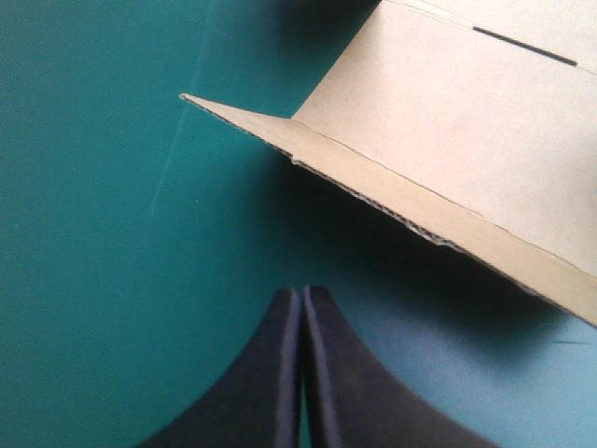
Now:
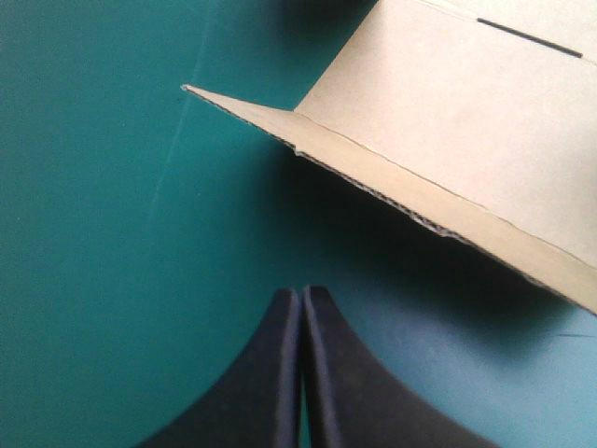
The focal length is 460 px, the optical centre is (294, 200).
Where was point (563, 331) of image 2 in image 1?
[557, 338]
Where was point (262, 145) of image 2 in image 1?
[259, 153]
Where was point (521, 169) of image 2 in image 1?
[517, 176]
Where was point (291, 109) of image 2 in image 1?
[289, 117]
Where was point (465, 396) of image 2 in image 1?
[462, 402]
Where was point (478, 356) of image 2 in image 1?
[474, 362]
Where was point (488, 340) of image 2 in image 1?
[484, 346]
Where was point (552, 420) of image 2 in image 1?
[548, 427]
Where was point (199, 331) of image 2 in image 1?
[196, 338]
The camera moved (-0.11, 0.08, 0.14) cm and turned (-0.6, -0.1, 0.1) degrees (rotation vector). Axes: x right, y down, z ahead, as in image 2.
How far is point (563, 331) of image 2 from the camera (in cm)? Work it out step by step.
Same point in image 1: (557, 338)
Lens distortion: small
With the camera's turn undone = (557, 338) rotated by (0.6, 0.1, -0.1) degrees = (557, 332)
Disparity in x = 557 - 563 = -6 px, too small to triangulate
Depth by eye ~ 19.7 cm
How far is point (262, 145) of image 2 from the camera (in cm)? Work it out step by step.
Same point in image 1: (259, 153)
Lens distortion: small
With the camera's turn undone = (259, 153) rotated by (0.6, 0.1, -0.1) degrees = (260, 148)
Disparity in y = 148 - 145 = 3 px, too small to triangulate
Depth by eye ~ 26.6 cm
